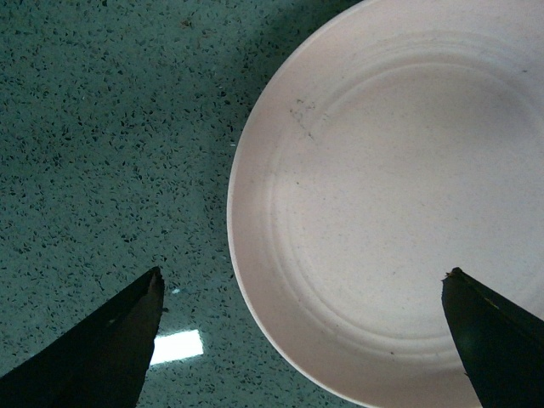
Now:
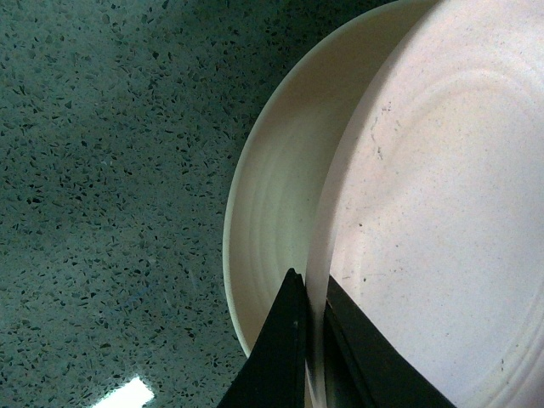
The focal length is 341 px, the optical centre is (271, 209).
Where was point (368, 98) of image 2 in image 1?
moved
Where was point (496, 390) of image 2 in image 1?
out of view
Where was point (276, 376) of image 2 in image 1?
on the gripper
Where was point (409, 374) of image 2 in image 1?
on the gripper
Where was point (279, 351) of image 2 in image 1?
on the gripper
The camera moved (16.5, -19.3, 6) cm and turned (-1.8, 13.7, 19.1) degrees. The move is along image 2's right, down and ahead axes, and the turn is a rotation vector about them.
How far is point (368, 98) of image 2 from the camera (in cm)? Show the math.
Same point in image 1: it moved, so can't triangulate
Depth by eye ~ 8.0 cm
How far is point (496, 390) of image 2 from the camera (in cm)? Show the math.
Same point in image 1: out of view, so can't triangulate
Depth by eye ~ 16.4 cm
